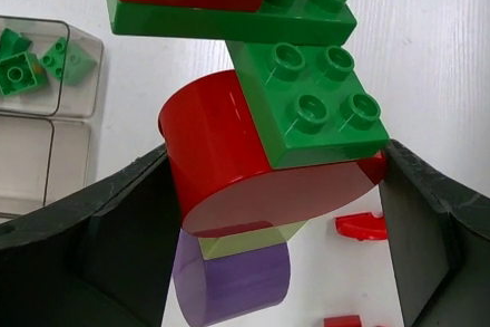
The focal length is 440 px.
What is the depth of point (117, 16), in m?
0.092
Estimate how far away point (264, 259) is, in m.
0.153
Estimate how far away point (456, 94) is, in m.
0.393
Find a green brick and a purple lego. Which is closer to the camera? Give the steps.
Green brick: pixel (314, 116), depth ≈ 10.4 cm
Purple lego: pixel (221, 289), depth ≈ 14.5 cm
Compare the depths: 10.4 < 14.5
Answer: green brick
